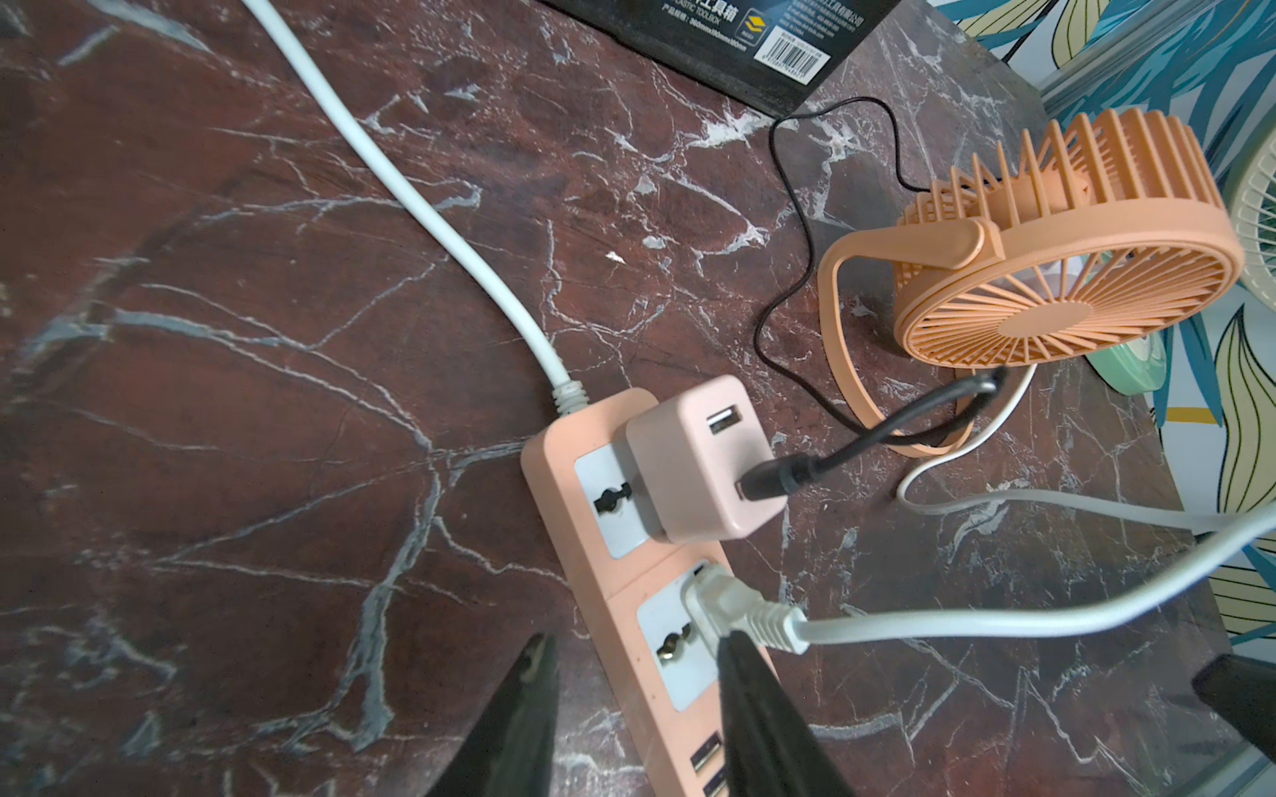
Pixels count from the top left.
What's the grasp width for the plug at [698, 441]? Round it.
Answer: About 4 cm
What is the depth value of the plug at [698, 441]? Round it.
Answer: About 12 cm
What is the Euclidean distance between the power strip at [627, 571] and the plug at [698, 441]? Round it.
Answer: About 6 cm
